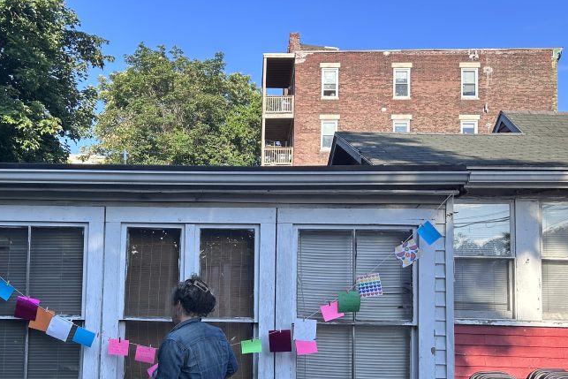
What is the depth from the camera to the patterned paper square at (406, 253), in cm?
444.9
